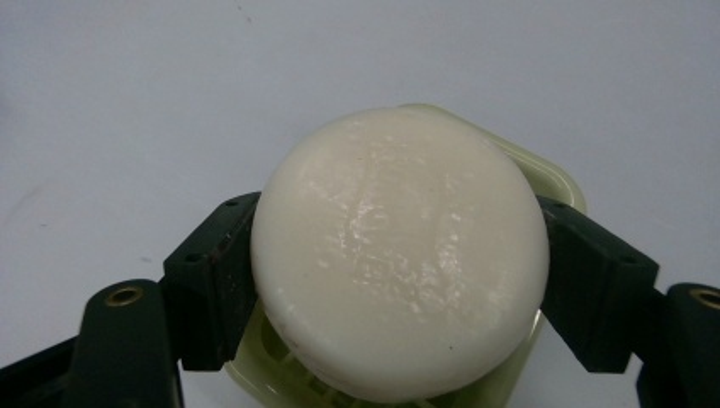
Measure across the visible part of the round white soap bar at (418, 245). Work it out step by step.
Physical span ≈ 6.0 cm
Endpoints: (263, 304), (535, 202)
Apparent span = √((535 - 263)² + (304 - 202)²) = 290 px
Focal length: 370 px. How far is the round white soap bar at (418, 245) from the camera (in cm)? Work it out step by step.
Depth = focal length · physical span / apparent span = 370 · 6.0 / 290 = 7.7 cm
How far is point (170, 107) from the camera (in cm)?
19.7
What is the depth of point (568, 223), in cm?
8.0
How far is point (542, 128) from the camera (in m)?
0.185
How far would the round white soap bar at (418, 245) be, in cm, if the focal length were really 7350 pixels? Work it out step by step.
Depth = focal length · physical span / apparent span = 7350 · 6.0 / 290 = 152.1 cm
